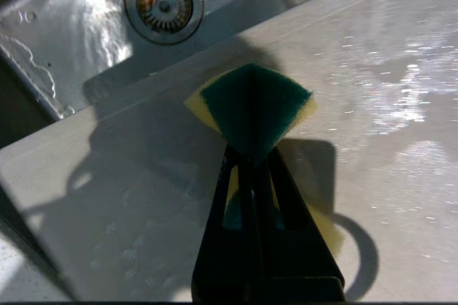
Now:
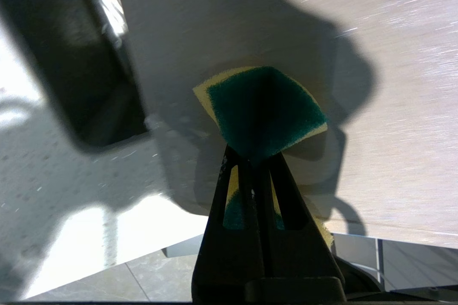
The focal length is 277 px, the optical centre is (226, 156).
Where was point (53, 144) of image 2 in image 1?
out of view
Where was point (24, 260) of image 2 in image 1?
out of view
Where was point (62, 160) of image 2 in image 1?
out of view
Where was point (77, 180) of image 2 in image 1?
out of view
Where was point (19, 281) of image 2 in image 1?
out of view
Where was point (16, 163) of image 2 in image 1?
out of view
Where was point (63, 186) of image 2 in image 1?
out of view
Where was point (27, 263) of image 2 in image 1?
out of view
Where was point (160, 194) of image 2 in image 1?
out of view
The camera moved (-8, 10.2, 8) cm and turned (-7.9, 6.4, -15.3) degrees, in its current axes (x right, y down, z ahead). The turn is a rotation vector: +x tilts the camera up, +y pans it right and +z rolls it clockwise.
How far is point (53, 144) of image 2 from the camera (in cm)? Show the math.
Same point in image 1: out of view, so can't triangulate
Depth by eye ≈ 19.3 cm
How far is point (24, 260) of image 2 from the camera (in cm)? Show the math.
Same point in image 1: out of view, so can't triangulate
Depth by eye ≈ 22.0 cm
